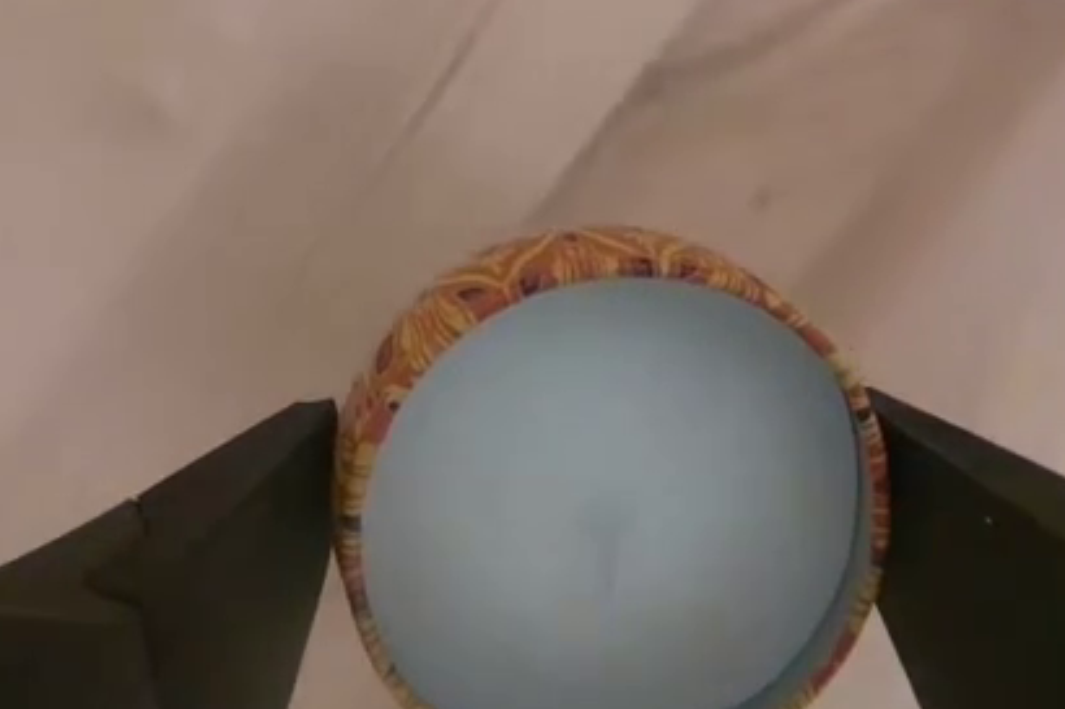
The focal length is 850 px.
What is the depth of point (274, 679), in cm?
8.1
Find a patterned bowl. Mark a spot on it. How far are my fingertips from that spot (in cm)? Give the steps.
Where the fingertips would meet: pixel (590, 426), depth ~ 10.9 cm
Patterned bowl: pixel (601, 492), depth ~ 8.9 cm
Ahead = object depth - fingertip depth = 8.9 - 10.9 = -2.0 cm
Right of the fingertips ~ -0.1 cm
Down from the fingertips ~ 0.3 cm
Straight-line distance = sqrt(ahead**2 + right**2 + down**2) = sqrt((-2.0)**2 + (-0.1)**2 + 0.3**2) = 2.0 cm
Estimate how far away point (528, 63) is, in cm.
14.6
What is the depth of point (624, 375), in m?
0.088
